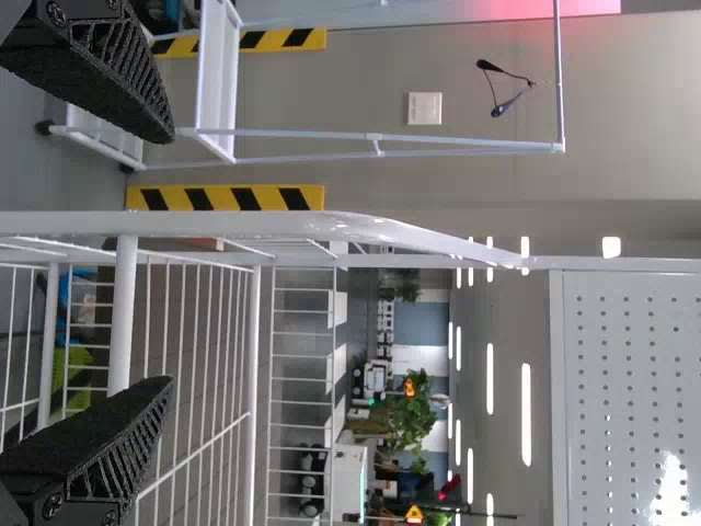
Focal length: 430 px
closest between the spot at pixel 80,143 and the spot at pixel 297,223: the spot at pixel 297,223
camera-to-spot at pixel 406,206 distance: 5.1 ft
true distance the spot at pixel 279,42 to the spot at pixel 297,223: 5.4 ft
the spot at pixel 519,183 depth value: 4.9 ft
distance between the spot at pixel 519,183 and the spot at pixel 401,49: 2.2 ft
measured depth of the spot at pixel 401,49: 5.3 ft
3D dist the spot at pixel 406,206 to the spot at pixel 602,466: 3.8 ft
